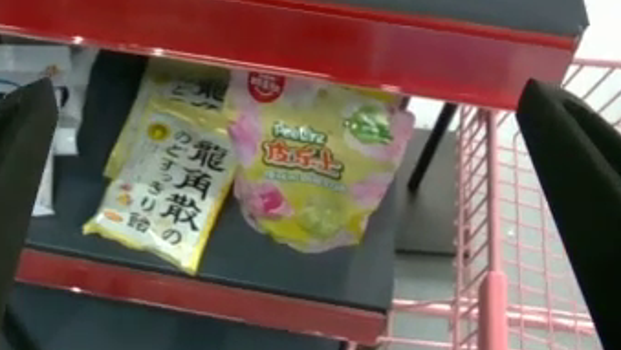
Tell me how far into the scene the point at (610, 37) sits, measured from the camera.
1) 46.5 cm
2) 90.7 cm
3) 176.7 cm
Answer:
3
Which one is more distant from the lens: the point at (156, 314) or the point at (297, 218)?
1) the point at (156, 314)
2) the point at (297, 218)
Answer:
1
Please tell me the depth of the point at (372, 281) as seen from the camera.
1) 115.2 cm
2) 21.8 cm
3) 38.0 cm
4) 66.2 cm
Answer:
4
